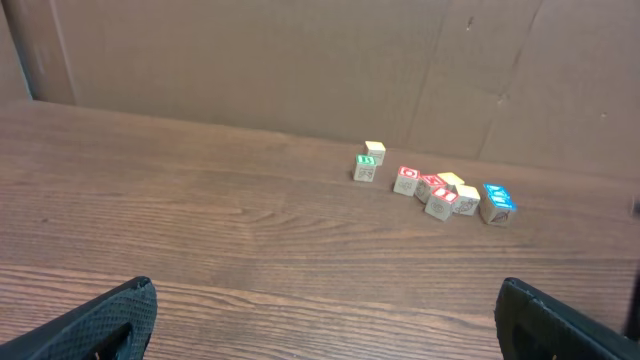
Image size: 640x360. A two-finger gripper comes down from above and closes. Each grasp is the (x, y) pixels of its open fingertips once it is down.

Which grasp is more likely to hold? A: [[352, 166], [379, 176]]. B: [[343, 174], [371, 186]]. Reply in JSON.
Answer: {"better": "A", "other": "slips"}

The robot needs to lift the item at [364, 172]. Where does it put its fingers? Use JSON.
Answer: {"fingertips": [[345, 172], [378, 174]]}

